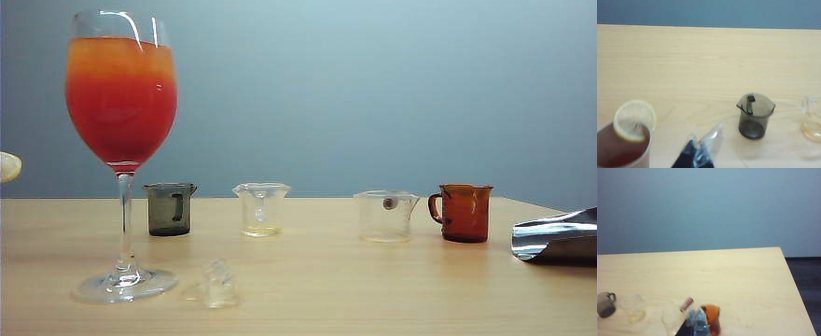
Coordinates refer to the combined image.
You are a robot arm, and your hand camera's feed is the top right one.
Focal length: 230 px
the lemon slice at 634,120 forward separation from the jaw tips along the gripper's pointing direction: 6 inches.
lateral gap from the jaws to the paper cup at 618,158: Left by 5 inches.
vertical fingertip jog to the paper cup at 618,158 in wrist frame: Down by 8 inches.
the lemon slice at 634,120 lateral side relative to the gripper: Left.
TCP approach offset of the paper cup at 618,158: 6 inches.
